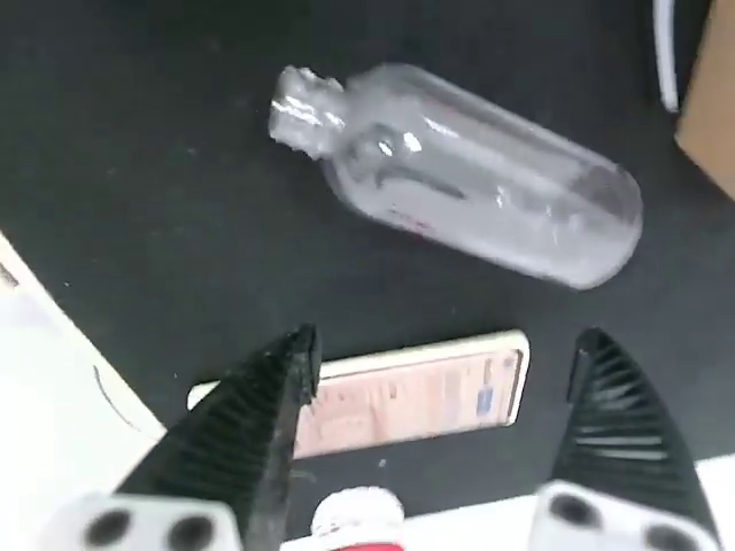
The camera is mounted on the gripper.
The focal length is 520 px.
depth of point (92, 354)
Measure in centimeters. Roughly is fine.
Approximately 21 centimeters
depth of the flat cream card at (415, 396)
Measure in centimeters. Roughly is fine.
Approximately 25 centimeters
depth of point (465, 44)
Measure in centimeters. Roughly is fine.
Approximately 15 centimeters
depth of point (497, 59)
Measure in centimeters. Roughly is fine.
Approximately 15 centimeters
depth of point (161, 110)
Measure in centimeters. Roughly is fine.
Approximately 14 centimeters
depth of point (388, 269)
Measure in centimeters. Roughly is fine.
Approximately 20 centimeters
